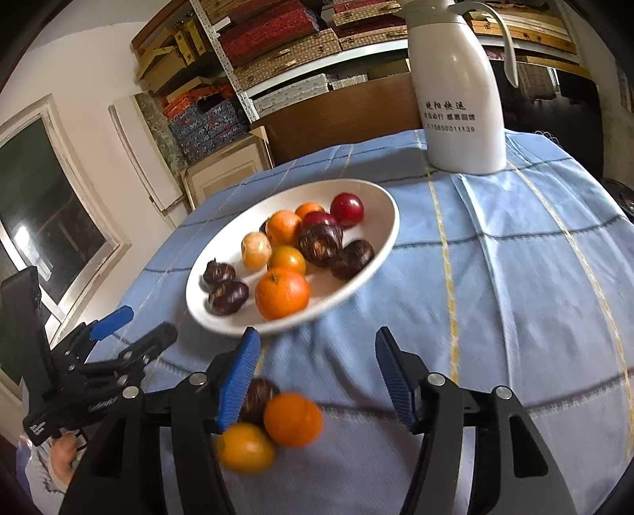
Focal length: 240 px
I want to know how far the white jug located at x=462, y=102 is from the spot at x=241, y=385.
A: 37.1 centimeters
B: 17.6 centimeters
A
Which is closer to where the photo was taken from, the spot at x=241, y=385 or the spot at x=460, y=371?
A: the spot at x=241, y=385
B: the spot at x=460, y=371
A
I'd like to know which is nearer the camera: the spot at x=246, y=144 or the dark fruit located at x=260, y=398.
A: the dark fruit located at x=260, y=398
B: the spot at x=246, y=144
A
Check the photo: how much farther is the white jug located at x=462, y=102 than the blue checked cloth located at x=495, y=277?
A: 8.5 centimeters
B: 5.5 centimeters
B
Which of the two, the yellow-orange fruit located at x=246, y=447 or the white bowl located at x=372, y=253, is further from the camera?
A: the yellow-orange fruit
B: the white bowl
B
